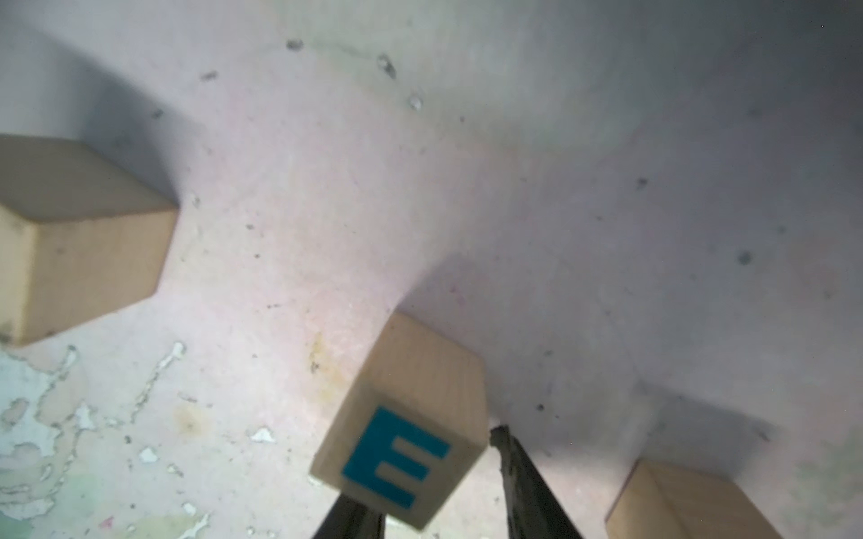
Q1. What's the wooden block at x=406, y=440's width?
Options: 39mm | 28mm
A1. 28mm

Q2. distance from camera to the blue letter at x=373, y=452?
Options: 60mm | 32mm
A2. 60mm

